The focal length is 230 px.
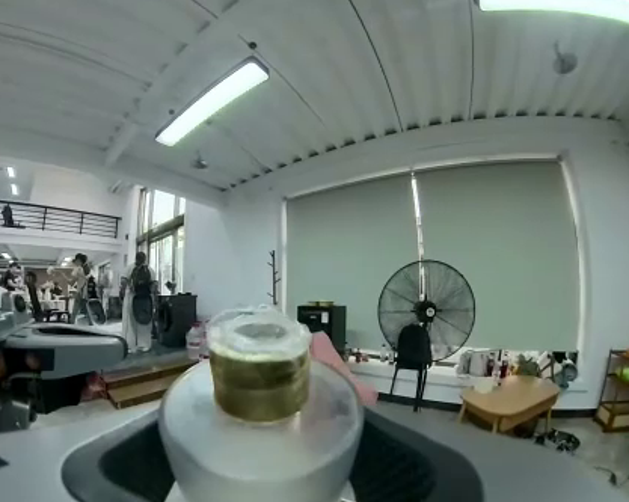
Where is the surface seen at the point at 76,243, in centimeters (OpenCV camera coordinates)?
(-767.3, -59.7, 500.1)

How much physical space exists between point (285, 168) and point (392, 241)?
70.14 inches

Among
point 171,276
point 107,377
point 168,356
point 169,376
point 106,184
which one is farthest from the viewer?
point 106,184

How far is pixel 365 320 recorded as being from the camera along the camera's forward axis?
9.091 ft

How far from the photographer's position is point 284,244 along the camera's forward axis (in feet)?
11.014

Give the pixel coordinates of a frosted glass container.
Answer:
(260, 459)

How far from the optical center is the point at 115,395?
1435 millimetres

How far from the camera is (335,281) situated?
301.3 centimetres

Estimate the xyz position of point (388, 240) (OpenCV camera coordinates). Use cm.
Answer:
(89.5, -13.7, 280.6)

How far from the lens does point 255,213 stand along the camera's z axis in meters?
3.508

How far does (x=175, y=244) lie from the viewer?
4888 mm

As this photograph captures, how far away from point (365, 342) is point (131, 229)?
24.866 ft

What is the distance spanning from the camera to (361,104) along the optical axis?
2.165 meters

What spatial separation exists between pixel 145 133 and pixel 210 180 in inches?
54.48

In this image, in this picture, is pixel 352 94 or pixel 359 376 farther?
pixel 359 376

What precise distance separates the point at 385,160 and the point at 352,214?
2.556 feet

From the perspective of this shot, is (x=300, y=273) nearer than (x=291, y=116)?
No

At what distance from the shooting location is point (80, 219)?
517.5 centimetres
